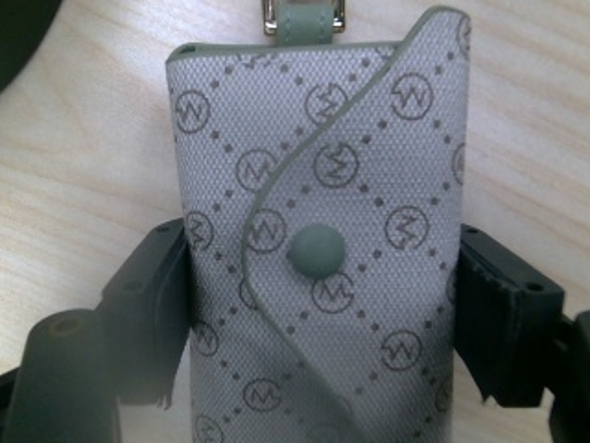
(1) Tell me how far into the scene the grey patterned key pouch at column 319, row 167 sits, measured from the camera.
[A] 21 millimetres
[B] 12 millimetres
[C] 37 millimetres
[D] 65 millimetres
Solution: D
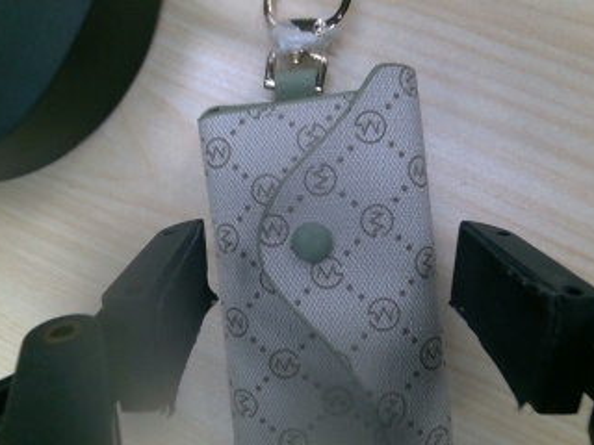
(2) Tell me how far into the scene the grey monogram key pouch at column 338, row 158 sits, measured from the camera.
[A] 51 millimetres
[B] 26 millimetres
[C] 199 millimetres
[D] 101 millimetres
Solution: D
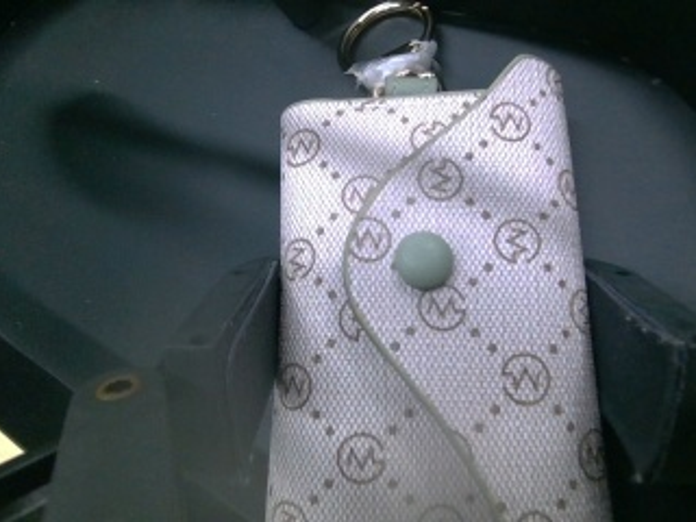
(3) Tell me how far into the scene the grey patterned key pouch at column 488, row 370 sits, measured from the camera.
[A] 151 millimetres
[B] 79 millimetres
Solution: B
